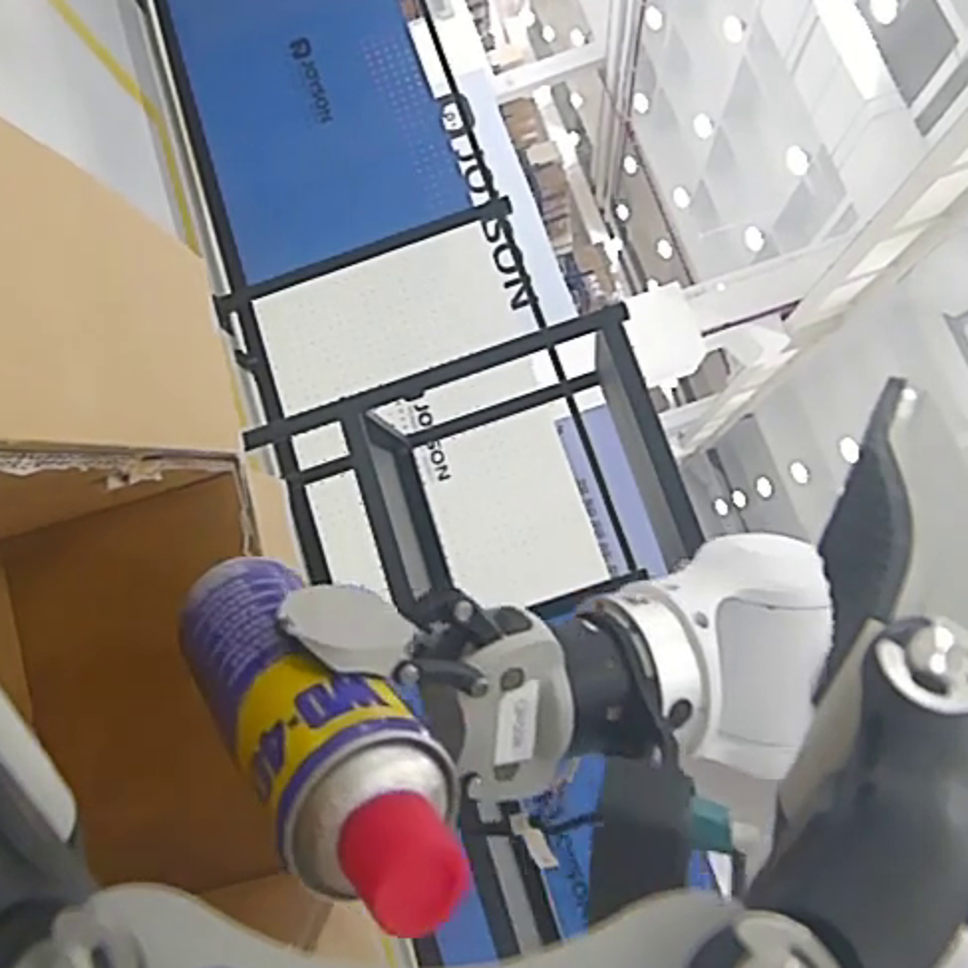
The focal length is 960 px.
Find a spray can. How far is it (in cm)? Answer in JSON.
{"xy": [348, 774], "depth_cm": 28.3}
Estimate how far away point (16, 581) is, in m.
0.553
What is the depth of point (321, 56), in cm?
375.2
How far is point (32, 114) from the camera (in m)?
2.517
